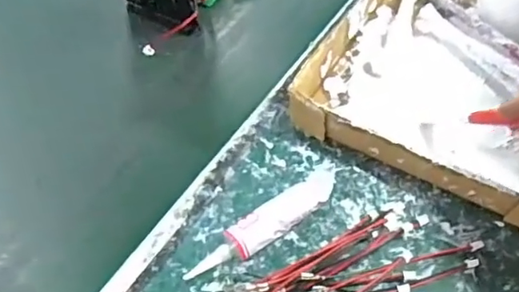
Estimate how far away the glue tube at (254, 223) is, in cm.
39.9
